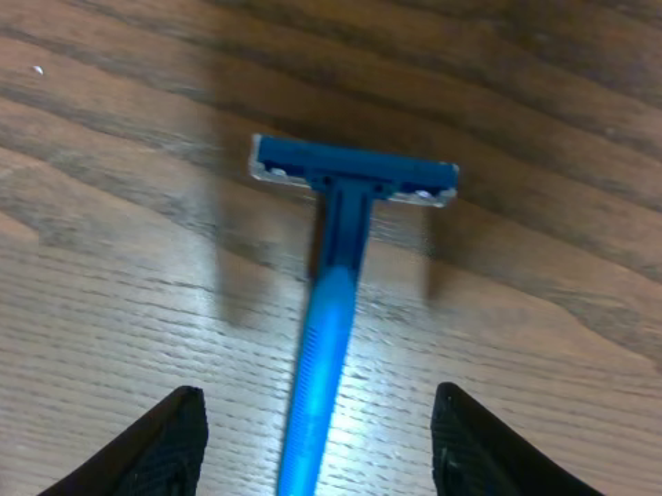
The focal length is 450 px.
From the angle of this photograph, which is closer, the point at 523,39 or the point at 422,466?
the point at 523,39

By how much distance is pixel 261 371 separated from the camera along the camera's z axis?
12.0 centimetres

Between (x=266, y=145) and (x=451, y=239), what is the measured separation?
0.049 meters

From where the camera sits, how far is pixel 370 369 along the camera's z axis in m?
0.120

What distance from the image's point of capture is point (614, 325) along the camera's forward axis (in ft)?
0.381

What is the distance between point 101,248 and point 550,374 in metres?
0.120

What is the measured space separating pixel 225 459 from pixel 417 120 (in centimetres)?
10.8

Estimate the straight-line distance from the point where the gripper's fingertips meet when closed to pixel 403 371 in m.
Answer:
0.036

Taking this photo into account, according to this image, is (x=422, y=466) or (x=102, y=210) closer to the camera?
(x=102, y=210)

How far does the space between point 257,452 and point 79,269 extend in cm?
7.2

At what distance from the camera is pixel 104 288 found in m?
0.111

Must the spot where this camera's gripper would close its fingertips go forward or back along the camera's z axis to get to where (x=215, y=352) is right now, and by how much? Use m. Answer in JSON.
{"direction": "forward", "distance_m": 0.023}

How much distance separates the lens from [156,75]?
0.094 metres

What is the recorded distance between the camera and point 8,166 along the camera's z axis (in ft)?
0.329

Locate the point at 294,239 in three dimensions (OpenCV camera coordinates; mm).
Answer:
(-9, -2, 107)

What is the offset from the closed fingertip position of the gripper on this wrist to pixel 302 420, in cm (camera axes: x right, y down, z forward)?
(-0.1, 0.7, 1.1)

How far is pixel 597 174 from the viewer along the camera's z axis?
4.04 inches

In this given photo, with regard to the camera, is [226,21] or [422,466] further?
[422,466]

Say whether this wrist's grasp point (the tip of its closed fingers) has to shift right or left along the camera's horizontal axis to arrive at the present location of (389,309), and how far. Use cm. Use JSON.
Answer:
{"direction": "right", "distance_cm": 2.1}

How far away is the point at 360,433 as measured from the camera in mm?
127

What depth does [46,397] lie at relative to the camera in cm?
12.3

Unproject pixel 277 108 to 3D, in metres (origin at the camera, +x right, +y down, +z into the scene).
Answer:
(-0.012, -0.030, 0.097)

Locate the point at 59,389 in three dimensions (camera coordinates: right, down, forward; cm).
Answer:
(-7.7, 4.0, 12.2)

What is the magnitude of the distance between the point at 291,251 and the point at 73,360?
0.069 m

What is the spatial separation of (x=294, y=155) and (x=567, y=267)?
0.234ft
